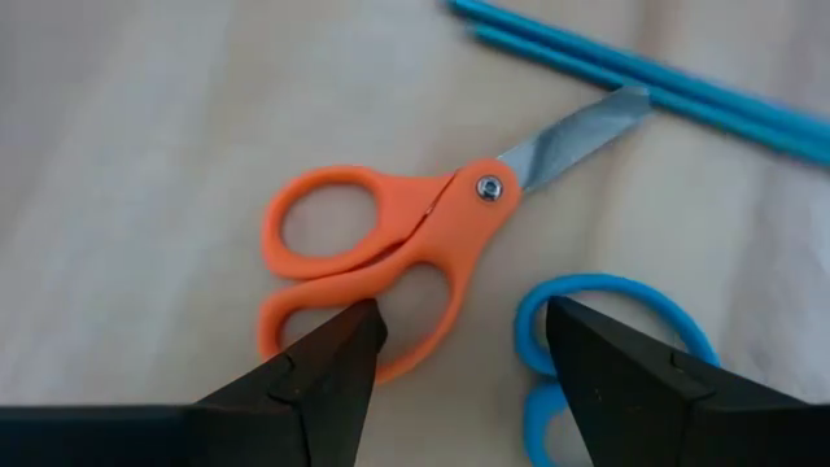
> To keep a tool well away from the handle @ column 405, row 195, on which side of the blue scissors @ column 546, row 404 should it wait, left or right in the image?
Right
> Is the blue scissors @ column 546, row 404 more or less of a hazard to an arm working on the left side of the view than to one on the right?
Less
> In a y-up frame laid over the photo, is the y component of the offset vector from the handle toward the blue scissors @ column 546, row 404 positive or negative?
Negative
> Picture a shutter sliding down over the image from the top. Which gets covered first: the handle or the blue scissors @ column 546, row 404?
The handle
